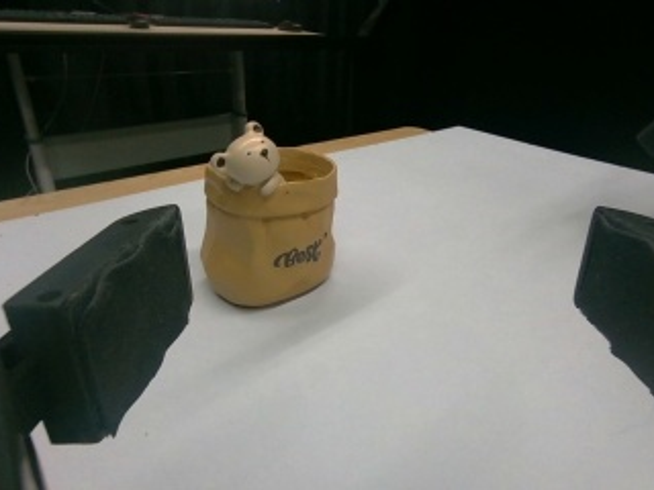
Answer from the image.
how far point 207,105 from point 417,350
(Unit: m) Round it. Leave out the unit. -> 2.0
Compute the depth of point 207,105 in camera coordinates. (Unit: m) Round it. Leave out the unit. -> 2.0
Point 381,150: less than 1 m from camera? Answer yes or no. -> Yes.
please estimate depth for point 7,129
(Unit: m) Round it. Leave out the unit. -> 1.8
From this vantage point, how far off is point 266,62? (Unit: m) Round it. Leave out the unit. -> 2.4
